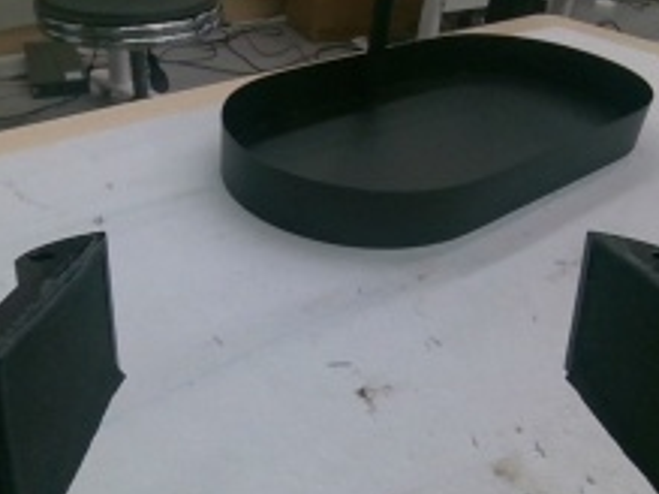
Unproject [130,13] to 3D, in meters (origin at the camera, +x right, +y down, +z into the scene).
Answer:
(-0.314, -0.367, 1.021)

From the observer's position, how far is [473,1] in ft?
7.58

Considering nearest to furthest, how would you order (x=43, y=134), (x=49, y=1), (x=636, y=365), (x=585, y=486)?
(x=636, y=365) → (x=585, y=486) → (x=43, y=134) → (x=49, y=1)

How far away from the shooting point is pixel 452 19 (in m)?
2.47

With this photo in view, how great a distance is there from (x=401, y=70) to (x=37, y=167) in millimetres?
252

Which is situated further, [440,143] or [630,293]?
[440,143]

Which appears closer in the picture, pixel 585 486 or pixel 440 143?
pixel 585 486

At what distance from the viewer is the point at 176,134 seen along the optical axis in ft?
1.26

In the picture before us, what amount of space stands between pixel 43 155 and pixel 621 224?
12.05 inches

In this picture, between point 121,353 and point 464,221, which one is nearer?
point 121,353

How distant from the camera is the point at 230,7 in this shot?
9.103 feet

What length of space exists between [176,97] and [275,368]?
0.32m

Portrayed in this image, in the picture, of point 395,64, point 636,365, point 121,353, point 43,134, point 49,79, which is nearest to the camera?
point 636,365

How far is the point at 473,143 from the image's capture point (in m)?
0.41

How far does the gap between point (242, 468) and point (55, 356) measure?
0.12 m

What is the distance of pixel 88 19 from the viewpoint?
3.310 feet

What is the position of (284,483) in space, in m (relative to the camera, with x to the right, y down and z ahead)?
(-0.014, 0.070, 0.192)

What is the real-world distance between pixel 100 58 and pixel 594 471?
2.15 meters

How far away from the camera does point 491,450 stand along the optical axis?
0.688ft

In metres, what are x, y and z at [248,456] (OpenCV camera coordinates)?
(-0.025, 0.065, 0.199)

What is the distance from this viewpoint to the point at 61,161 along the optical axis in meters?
0.35

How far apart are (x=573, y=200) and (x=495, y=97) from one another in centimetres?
14.4

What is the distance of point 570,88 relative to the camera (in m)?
0.48
